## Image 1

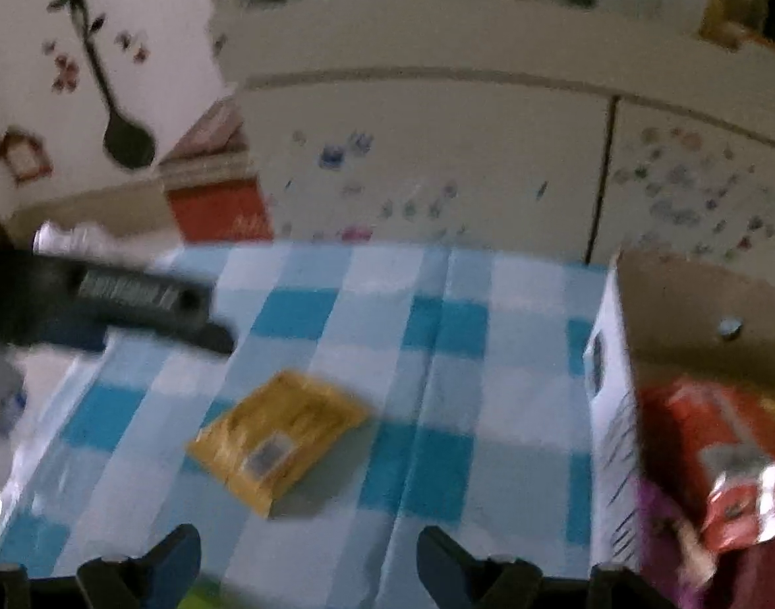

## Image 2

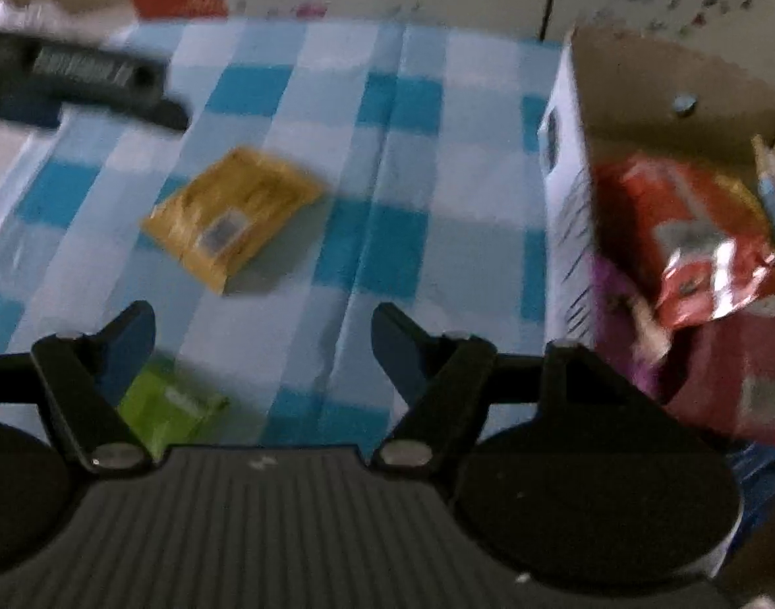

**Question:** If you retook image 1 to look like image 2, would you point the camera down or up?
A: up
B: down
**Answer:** B

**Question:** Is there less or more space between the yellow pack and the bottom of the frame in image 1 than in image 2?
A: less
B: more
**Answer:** A

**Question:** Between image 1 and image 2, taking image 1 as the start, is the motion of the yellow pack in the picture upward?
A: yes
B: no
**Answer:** A

